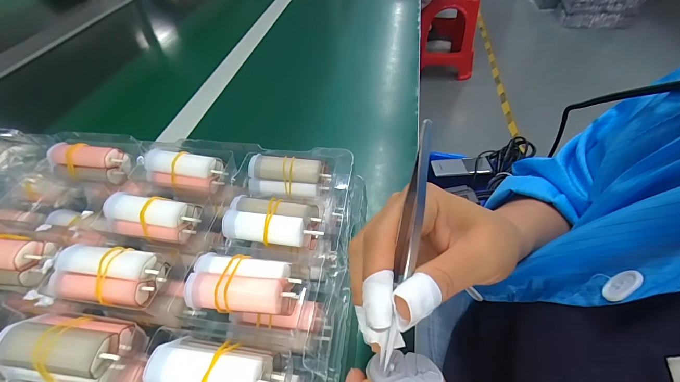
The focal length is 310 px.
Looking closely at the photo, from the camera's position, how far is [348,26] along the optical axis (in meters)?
1.01

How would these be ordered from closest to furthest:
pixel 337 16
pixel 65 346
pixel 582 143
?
pixel 65 346 < pixel 582 143 < pixel 337 16

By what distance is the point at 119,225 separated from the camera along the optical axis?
0.801ft

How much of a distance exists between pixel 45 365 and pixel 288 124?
1.25 metres

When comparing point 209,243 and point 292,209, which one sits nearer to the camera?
point 292,209

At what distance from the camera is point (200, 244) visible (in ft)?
0.86

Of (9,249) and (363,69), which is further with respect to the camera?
(363,69)

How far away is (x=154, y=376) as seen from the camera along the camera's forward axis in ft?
0.54

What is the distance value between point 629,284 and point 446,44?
2.48m

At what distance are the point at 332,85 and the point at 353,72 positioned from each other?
10.0 centimetres

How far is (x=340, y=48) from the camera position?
1117 mm

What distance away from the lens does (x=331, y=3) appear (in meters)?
0.92

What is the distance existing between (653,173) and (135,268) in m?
0.32

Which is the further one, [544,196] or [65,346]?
[544,196]

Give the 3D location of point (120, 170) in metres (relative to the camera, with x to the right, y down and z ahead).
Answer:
(-0.206, -0.019, 0.293)

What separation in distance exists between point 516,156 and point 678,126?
54.9 cm

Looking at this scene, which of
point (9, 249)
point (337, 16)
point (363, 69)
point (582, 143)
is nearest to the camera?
point (9, 249)

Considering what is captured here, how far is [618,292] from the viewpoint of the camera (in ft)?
0.52

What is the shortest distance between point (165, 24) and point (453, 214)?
233.8 cm

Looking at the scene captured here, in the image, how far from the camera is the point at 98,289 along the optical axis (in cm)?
20.2

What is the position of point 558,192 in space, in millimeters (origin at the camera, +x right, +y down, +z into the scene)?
(184, 2, 261)

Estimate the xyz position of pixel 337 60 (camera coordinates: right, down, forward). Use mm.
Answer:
(-9, -489, 1167)

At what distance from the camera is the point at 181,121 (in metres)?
1.18
